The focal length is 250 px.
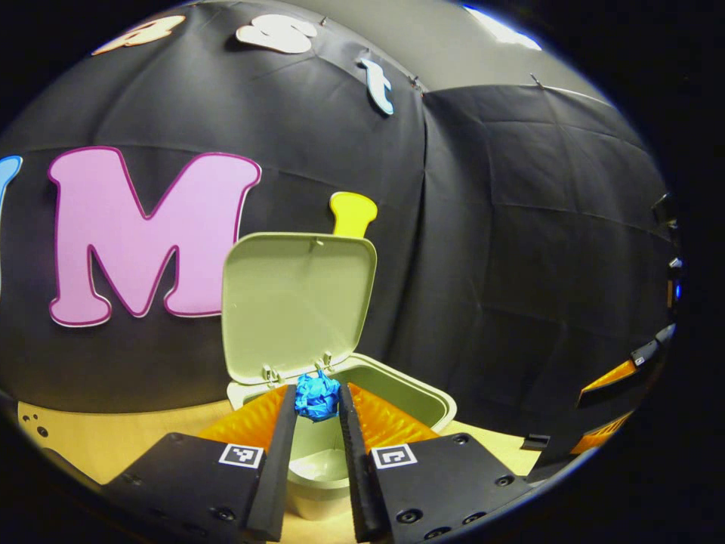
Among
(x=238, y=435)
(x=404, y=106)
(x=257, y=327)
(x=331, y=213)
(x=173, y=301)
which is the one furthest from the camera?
(x=404, y=106)

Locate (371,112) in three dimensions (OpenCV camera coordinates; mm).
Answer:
(59, -545, 584)

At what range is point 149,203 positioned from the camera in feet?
0.714

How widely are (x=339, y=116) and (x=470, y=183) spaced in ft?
2.056

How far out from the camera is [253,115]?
0.302 meters

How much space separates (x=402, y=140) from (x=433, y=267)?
1.797 ft

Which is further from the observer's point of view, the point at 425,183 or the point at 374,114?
the point at 425,183

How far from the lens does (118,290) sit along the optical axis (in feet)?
0.665

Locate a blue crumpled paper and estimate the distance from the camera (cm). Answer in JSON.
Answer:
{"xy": [318, 399], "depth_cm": 12.6}

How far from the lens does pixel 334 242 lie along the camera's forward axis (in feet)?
0.859

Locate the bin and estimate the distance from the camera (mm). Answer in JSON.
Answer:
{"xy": [405, 385], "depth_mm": 255}

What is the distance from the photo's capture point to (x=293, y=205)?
0.424m

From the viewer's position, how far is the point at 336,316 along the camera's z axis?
0.293 metres

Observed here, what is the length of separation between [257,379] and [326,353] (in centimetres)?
9.6

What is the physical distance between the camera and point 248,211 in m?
0.350

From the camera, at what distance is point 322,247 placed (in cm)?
25.1

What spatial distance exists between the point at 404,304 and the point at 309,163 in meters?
0.689

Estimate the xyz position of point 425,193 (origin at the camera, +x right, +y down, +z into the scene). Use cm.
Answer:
(27.8, -36.9, 94.9)

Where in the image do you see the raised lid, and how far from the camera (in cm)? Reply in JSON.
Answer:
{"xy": [295, 301], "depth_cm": 24.6}

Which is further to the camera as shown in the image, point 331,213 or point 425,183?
point 425,183
